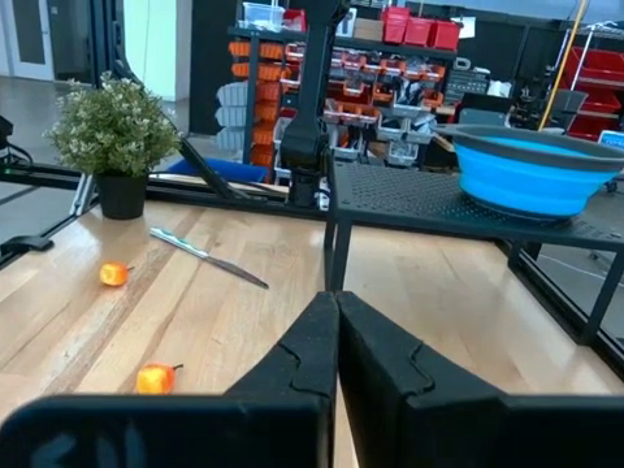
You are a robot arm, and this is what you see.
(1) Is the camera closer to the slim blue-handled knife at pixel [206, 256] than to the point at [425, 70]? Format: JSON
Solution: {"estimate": true}
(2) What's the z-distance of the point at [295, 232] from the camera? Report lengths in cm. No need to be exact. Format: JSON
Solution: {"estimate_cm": 72}
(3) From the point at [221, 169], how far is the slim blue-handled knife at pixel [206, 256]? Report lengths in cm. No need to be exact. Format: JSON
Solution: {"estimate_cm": 206}
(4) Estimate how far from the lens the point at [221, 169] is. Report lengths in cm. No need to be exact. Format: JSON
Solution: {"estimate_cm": 256}
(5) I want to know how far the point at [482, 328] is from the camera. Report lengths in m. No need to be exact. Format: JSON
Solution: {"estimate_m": 0.52}
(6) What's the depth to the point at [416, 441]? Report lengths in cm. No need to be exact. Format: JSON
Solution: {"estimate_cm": 5}
